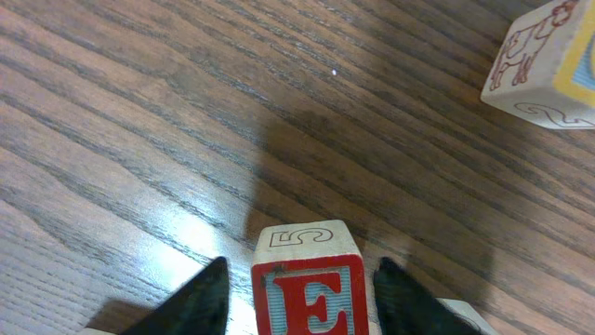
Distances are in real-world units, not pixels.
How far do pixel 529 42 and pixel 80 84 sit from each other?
0.143 m

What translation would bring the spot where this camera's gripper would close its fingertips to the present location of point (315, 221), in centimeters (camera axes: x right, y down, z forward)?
(0.7, -1.5, 1.3)

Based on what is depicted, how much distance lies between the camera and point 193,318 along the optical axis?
67mm

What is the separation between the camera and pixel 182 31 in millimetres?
100

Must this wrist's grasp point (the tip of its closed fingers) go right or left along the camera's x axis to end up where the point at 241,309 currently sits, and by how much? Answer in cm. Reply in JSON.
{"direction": "left", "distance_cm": 2.1}

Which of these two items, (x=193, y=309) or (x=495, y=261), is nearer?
(x=193, y=309)

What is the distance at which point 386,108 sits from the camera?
0.104 meters

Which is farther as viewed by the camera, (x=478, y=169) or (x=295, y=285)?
(x=478, y=169)

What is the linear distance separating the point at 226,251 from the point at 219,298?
1.00 inches

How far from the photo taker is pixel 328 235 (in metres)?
0.093

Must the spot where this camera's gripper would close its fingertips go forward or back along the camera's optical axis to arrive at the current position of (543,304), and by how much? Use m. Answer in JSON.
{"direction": "forward", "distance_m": 0.018}

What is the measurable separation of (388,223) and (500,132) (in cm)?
5.1

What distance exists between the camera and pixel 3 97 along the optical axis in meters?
0.102

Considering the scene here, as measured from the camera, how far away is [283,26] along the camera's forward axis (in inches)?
3.93

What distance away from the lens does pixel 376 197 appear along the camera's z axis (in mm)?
107

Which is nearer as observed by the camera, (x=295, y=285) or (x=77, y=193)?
(x=295, y=285)

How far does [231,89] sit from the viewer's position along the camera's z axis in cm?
10.2

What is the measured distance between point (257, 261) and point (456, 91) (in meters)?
0.086

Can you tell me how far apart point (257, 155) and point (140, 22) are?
0.059 meters

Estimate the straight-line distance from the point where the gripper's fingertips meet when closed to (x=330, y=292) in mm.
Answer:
18

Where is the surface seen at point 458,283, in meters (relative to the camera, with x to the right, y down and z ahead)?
(0.059, 0.043, 0.112)

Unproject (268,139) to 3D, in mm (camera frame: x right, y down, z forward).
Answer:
(-11, -10, 104)

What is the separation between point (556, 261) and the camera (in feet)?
0.364

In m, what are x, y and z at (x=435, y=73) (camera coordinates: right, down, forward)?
(0.046, -0.032, 0.102)

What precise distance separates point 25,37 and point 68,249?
74mm
